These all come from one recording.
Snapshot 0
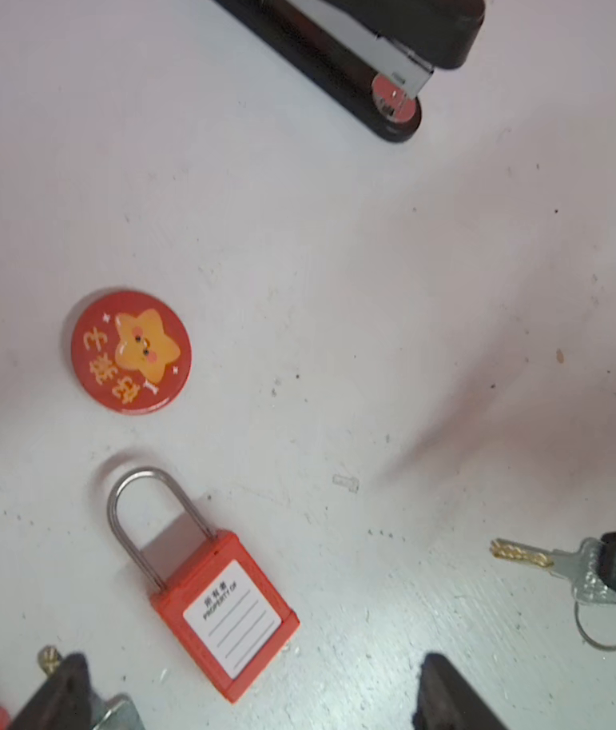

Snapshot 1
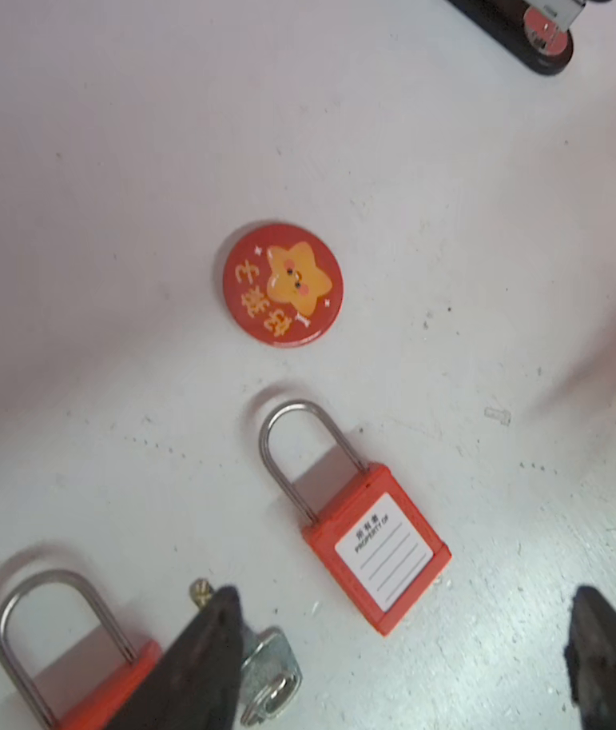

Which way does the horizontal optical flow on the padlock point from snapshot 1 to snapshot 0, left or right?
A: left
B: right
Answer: A: left
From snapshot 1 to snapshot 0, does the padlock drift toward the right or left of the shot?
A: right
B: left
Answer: B: left
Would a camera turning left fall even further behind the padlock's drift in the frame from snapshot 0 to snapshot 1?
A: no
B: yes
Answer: B: yes
